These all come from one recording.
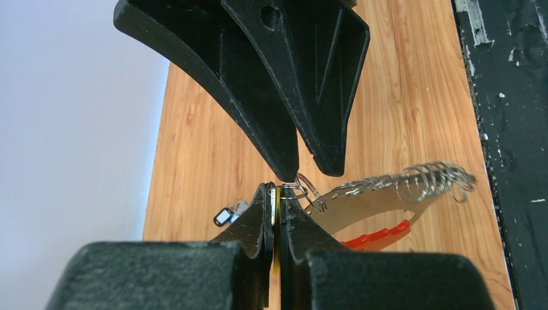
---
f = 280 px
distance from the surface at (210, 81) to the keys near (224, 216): 38.4 centimetres.
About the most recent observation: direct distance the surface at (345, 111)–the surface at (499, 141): 22.0 centimetres.
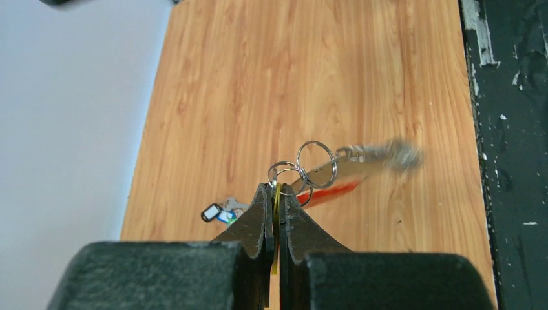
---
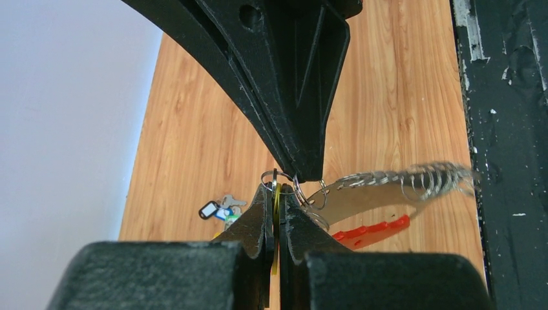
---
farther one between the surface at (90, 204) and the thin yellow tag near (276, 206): The surface at (90, 204).
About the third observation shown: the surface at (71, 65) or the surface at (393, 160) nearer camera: The surface at (393, 160).
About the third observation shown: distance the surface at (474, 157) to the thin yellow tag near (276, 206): 26.9 centimetres.
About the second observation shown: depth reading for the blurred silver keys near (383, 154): 34.5 centimetres.
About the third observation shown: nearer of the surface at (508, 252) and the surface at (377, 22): The surface at (508, 252).
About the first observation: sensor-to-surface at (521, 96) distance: 26.6 centimetres.
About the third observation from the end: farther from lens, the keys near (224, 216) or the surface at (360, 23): The keys near (224, 216).
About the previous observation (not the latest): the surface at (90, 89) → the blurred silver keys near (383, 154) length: 68.0 centimetres.
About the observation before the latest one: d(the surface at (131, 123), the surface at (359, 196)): 63.8 centimetres.
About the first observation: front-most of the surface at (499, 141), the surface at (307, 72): The surface at (307, 72).
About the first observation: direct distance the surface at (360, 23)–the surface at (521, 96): 23.0 centimetres.
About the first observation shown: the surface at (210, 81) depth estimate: 13.9 centimetres.
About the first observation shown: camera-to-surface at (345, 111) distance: 14.4 centimetres.
